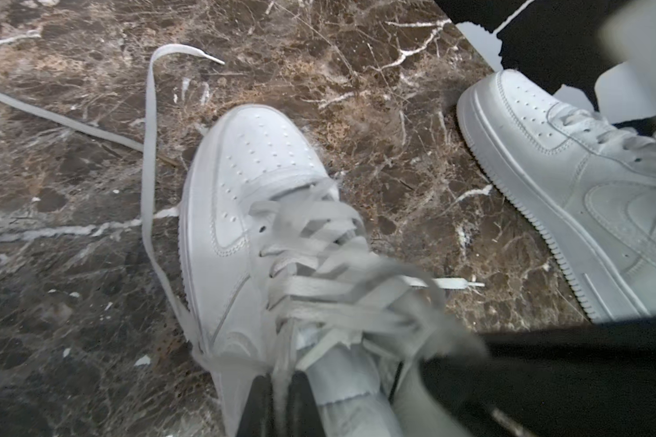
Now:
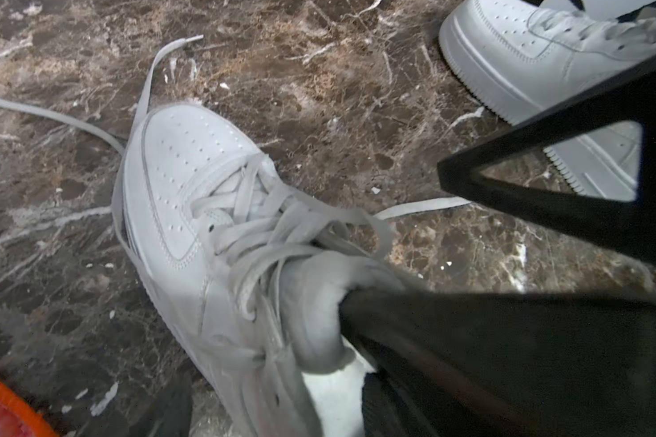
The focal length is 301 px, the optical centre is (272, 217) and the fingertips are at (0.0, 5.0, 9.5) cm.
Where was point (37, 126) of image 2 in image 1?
[27, 124]
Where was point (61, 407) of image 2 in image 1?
out of view
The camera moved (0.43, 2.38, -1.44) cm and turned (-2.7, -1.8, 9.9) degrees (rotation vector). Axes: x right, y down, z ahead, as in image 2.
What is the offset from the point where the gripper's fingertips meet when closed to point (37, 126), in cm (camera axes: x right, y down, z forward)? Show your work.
In image 1: (27, 124)
Lens distortion: small
Corrected for the turn = (27, 124) rotated by (2.7, 1.8, -9.9) degrees = (26, 153)
Disparity in y = 153 - 126 = 27 px
Pixels from centre = 153 - 217 = -64 px
Depth = (focal length × move down - pixels from centre × move ahead) / disparity = (301 × 2.38 - (-64) × (-1.44)) / 27 = (716.38 - 92.16) / 27 = 624.22 / 27 = 23.1 cm
Right of the camera ≈ -18.1 cm
Down from the camera ≈ -6.6 cm
Offset = (right, down, depth) - fingertips = (-18.1, -6.6, 23.1) - (0.0, 5.0, 9.5) = (-18.1, -11.6, 13.6) cm
If I closed now, would that point be between the fingertips? no
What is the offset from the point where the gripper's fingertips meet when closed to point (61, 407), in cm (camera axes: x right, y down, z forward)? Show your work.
In image 1: out of view, so can't triangulate
Depth by eye ≈ 16.6 cm
Right of the camera ≈ -11.7 cm
Down from the camera ≈ 9.9 cm
Offset = (right, down, depth) - fingertips = (-11.7, 9.9, 16.6) - (0.0, 5.0, 9.5) = (-11.7, 4.9, 7.1) cm
If I closed now, would that point be between the fingertips? no
